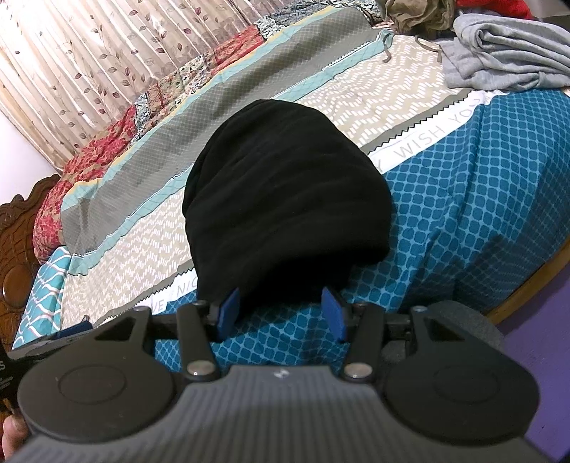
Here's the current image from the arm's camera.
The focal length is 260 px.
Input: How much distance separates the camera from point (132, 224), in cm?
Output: 66.4
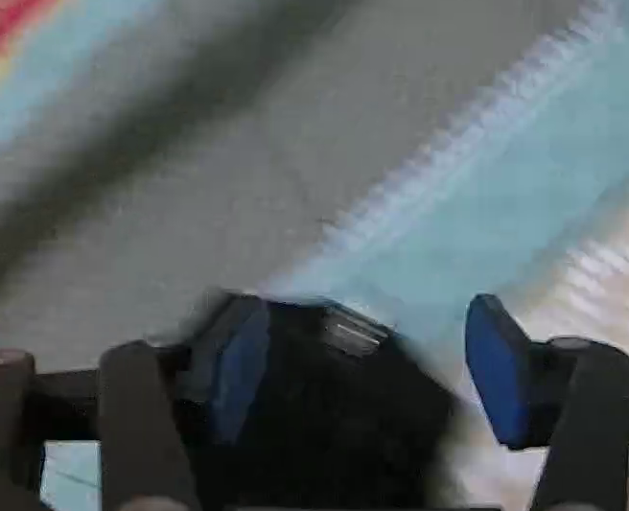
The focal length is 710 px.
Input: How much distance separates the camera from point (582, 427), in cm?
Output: 7.5
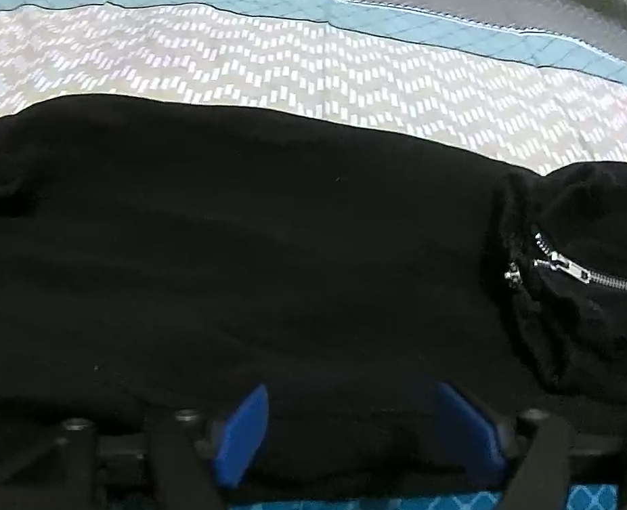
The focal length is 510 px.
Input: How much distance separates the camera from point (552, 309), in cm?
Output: 22.4
